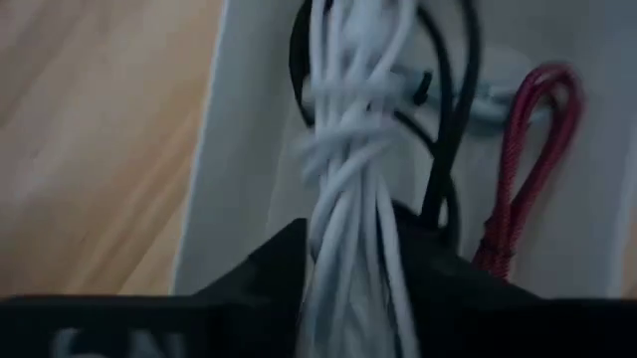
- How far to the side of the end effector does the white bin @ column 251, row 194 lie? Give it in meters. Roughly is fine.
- Left 0.05 meters.
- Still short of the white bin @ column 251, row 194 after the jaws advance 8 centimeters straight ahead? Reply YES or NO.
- NO.
